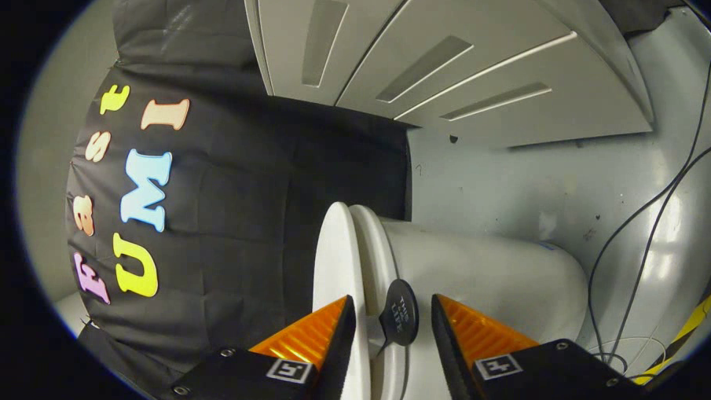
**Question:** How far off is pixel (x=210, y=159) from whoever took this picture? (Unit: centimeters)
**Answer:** 96.5 centimeters

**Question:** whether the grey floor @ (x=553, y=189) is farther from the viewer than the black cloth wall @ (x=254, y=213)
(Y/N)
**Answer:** N

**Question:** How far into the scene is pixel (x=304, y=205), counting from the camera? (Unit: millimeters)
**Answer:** 1056 millimeters

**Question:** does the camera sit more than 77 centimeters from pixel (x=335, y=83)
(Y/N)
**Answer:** N

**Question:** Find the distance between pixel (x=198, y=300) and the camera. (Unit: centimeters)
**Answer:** 91.4 centimeters

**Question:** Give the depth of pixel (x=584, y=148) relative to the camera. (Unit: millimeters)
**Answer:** 325 millimeters

